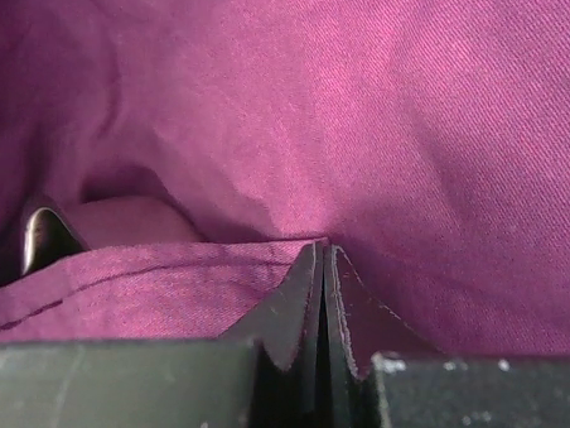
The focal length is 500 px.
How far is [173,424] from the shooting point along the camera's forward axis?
0.104 feet

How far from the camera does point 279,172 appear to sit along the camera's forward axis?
0.510 ft

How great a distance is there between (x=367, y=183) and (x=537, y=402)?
103 millimetres

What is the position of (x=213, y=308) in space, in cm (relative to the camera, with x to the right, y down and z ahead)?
(-2.1, 2.8, 14.9)

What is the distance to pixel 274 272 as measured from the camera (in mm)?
156

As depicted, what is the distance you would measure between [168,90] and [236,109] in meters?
0.03

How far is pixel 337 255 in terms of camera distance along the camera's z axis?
0.427 ft

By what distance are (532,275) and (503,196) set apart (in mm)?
19

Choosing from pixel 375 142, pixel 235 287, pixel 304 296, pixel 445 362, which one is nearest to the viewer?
pixel 445 362

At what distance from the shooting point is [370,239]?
13.5 centimetres

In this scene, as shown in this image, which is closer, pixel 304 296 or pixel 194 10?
pixel 304 296

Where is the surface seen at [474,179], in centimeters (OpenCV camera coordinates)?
(4.3, -0.8, 10.8)

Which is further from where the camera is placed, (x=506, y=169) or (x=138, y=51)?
(x=138, y=51)

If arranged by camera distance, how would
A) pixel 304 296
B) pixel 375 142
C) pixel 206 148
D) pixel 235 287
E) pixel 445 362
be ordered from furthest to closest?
pixel 206 148
pixel 235 287
pixel 375 142
pixel 304 296
pixel 445 362

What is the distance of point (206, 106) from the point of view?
0.562 feet

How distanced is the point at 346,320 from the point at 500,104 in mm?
56

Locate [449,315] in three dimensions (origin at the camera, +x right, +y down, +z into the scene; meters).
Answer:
(0.041, 0.025, 0.122)

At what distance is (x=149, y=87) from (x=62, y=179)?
2.16 inches

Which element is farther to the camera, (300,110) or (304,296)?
(300,110)

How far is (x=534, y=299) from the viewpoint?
0.347 ft

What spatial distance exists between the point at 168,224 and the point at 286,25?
3.37 inches

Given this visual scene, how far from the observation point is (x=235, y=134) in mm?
165

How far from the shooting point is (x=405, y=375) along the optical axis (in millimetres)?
32
